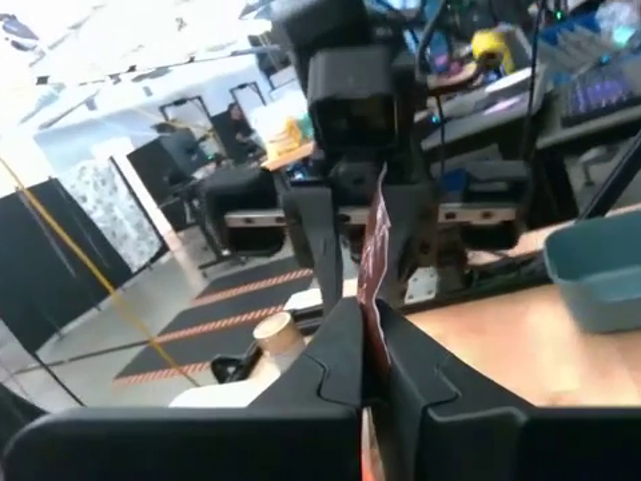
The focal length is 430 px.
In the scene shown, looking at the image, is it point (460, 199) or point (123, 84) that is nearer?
point (460, 199)

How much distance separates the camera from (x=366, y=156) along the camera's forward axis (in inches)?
10.09

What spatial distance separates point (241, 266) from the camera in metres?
4.337

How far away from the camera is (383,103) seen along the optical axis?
22.7 cm

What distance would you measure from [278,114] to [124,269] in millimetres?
3921

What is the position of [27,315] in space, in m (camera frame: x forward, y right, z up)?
(4.342, -2.945, -0.759)

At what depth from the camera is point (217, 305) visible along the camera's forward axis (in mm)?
3615

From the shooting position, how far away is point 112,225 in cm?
529.3

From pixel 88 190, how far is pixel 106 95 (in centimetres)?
120.4

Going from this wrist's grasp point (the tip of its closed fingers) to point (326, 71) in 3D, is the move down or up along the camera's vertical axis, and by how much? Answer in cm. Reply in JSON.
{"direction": "up", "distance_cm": 11.1}

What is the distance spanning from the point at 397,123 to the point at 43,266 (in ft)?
17.344

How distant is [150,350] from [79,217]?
2.466 metres

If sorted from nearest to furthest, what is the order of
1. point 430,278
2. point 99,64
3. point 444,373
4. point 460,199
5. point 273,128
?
point 444,373
point 460,199
point 430,278
point 273,128
point 99,64

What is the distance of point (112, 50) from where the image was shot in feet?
14.070

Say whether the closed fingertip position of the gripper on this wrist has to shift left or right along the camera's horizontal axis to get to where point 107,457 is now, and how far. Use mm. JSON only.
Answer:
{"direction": "left", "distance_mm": 29}

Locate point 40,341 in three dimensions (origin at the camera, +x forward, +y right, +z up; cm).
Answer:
(438.4, -284.0, -102.5)

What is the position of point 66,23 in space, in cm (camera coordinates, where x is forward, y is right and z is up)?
(398.5, -233.6, 199.3)

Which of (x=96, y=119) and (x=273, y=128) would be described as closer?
(x=273, y=128)

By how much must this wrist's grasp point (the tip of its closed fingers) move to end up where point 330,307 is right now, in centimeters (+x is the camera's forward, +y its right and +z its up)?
(9.7, -0.7, -1.2)

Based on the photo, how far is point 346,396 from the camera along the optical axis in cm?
5.9

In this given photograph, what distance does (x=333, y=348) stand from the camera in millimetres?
74

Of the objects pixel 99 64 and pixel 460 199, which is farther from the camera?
pixel 99 64

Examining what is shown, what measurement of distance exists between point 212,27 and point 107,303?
10.890 ft

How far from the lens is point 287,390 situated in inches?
2.39

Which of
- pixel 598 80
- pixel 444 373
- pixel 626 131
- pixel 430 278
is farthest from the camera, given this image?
pixel 598 80

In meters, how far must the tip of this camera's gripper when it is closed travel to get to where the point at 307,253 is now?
0.146

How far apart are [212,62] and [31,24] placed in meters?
1.618
